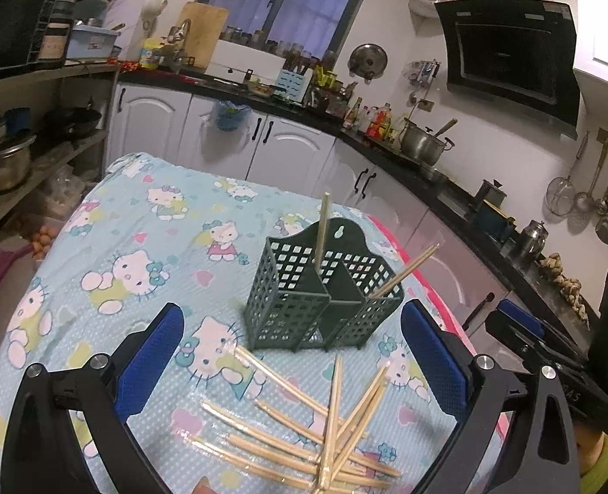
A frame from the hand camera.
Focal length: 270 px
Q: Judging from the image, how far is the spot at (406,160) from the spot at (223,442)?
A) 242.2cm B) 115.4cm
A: B
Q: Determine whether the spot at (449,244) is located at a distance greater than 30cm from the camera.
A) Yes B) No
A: A
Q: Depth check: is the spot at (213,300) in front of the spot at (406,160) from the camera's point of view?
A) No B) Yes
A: B
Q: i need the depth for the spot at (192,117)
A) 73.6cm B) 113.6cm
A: B
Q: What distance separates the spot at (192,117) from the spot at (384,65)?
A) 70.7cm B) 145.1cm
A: B
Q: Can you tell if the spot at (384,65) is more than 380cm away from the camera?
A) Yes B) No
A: B
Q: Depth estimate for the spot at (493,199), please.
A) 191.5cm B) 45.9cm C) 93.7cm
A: C
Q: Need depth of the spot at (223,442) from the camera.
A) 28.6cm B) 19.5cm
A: B
